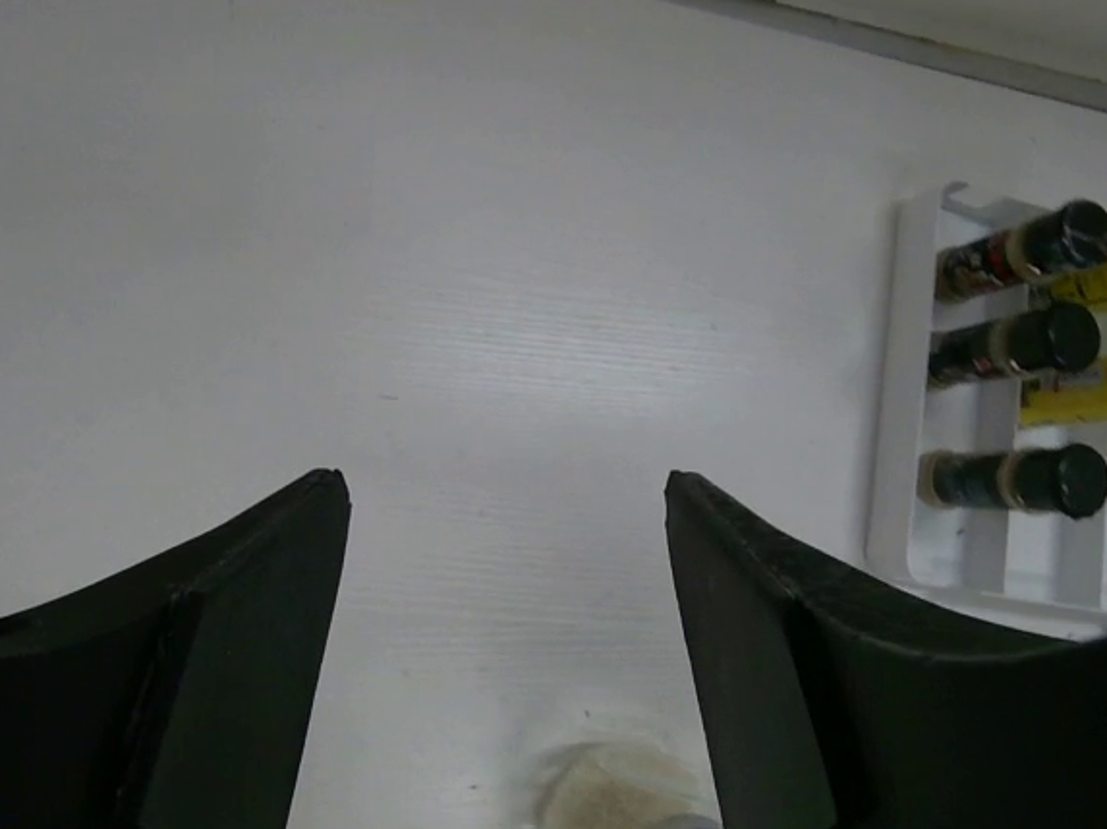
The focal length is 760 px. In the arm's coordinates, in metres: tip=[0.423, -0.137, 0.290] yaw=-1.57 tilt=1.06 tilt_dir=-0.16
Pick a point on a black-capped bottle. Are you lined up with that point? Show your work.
Black-capped bottle: at (1067, 238)
Where the gripper would land if lowered vertically: (386, 503)
Error right in the image ≈ 0.359 m
Error up in the image ≈ 0.144 m
Image right, in the arm's axes = (cos(yaw), sin(yaw)) = (cos(-1.57), sin(-1.57)) = (0.001, -1.000)
Image up, in the arm's axes = (-sin(yaw), cos(yaw)) = (1.000, 0.001)
Move = error right × image right + error up × image up = 0.359 × (0.001, -1.000) + 0.144 × (1.000, 0.001) = (0.144, -0.359) m
New position = tip + move = (0.423, -0.137) + (0.144, -0.359) = (0.567, -0.496) m
Length of the move = √(0.144² + (-0.359)²) = 0.387 m
Lined up (within 0.02 m)? 0.387 ≥ 0.02, so no
